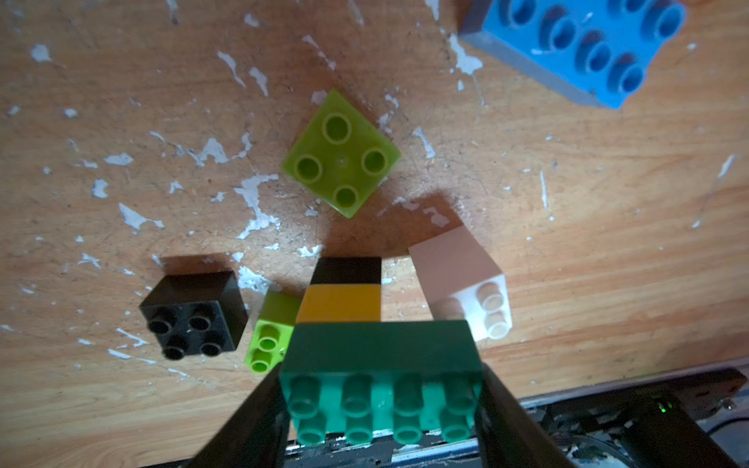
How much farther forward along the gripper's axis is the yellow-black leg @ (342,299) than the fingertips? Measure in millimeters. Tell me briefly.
30 mm forward.

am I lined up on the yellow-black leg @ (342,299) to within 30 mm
yes

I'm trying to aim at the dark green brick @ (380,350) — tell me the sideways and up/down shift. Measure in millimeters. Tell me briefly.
Shift it 0 mm right and 16 mm up.

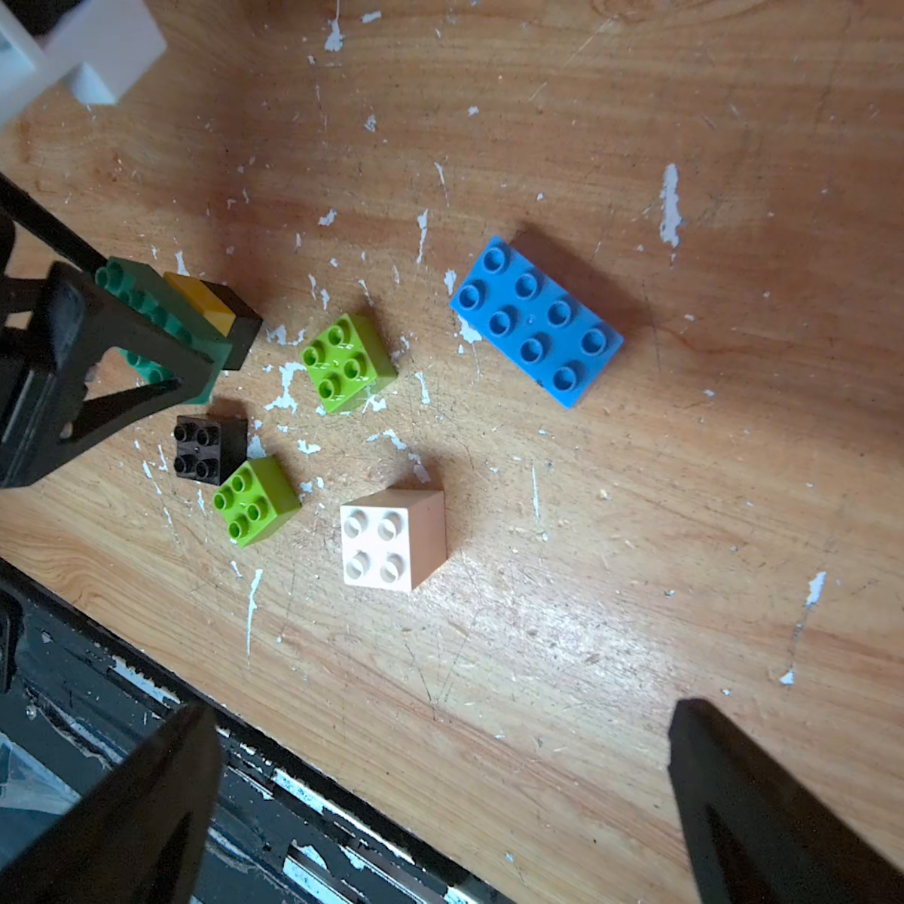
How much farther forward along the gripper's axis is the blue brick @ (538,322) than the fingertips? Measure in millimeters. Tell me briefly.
129 mm forward.

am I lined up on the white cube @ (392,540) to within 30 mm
no

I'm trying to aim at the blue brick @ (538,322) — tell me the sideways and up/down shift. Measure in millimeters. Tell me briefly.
Shift it 35 mm right and 40 mm up.

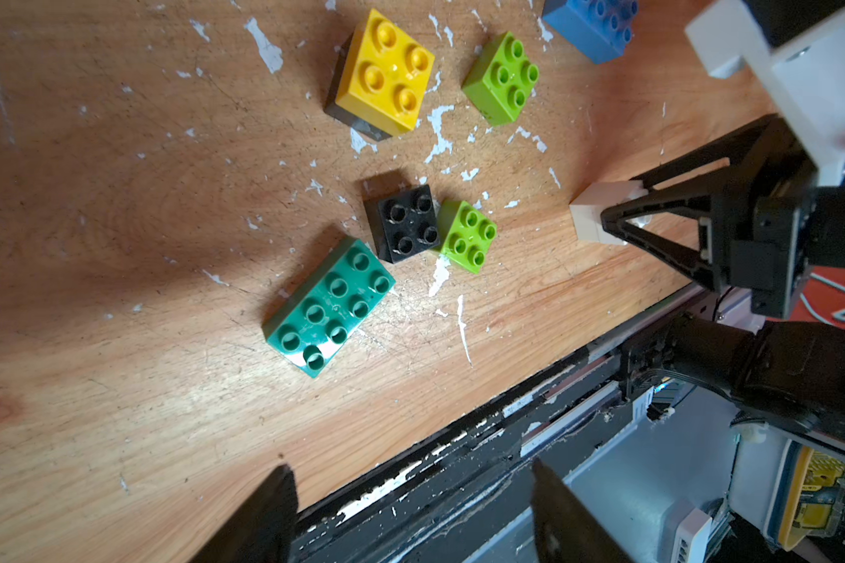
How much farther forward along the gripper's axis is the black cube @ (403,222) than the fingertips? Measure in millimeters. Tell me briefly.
111 mm forward.

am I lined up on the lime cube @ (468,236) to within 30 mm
no

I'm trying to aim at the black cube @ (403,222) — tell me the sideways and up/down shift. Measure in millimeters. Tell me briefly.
Shift it 2 mm left and 38 mm up.

